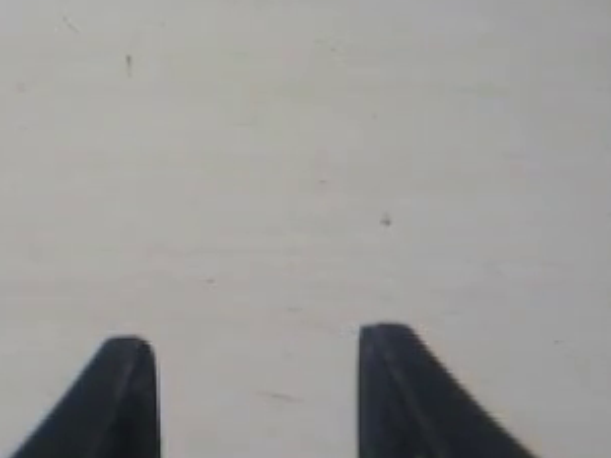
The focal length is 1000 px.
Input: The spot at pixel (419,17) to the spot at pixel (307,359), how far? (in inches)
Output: 10.6 inches.
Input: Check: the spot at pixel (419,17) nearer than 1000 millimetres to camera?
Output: Yes.
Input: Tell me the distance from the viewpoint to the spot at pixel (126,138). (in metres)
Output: 0.462 metres.
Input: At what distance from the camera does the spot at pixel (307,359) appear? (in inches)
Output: 14.2 inches.
